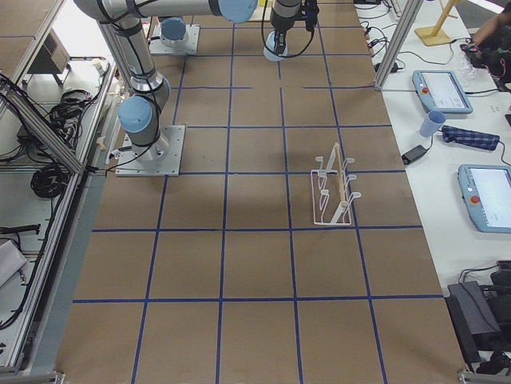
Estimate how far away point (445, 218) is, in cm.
116.2
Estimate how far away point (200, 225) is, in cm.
107.5
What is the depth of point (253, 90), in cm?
141.4
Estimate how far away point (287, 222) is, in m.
1.08
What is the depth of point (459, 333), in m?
0.89
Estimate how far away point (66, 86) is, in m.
2.37
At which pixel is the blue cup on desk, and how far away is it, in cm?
(433, 120), 130.8 cm
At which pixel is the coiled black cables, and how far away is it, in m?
(49, 181), 1.994 m
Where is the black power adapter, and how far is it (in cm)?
(419, 151), 130.2 cm
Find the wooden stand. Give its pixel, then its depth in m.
(435, 34), 1.706 m
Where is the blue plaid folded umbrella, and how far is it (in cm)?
(466, 137), 131.0 cm
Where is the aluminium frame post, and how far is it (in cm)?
(390, 61), 126.3 cm
